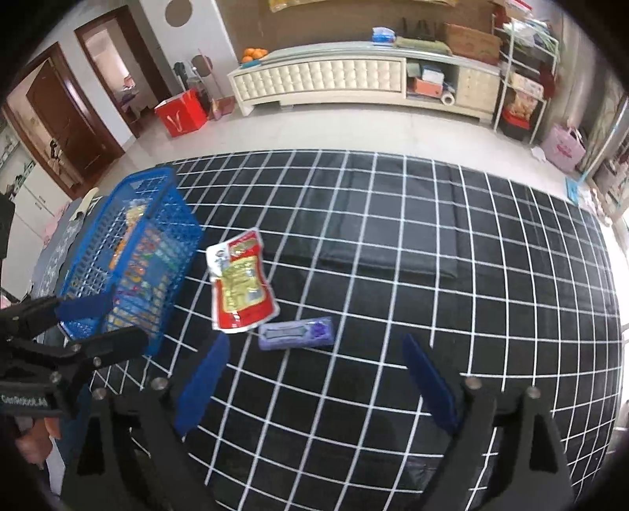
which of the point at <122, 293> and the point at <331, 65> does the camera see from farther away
The point at <331, 65>
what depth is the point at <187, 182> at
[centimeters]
44.6cm
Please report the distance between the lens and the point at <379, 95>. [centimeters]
114.0cm
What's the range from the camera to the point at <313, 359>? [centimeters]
24.4cm
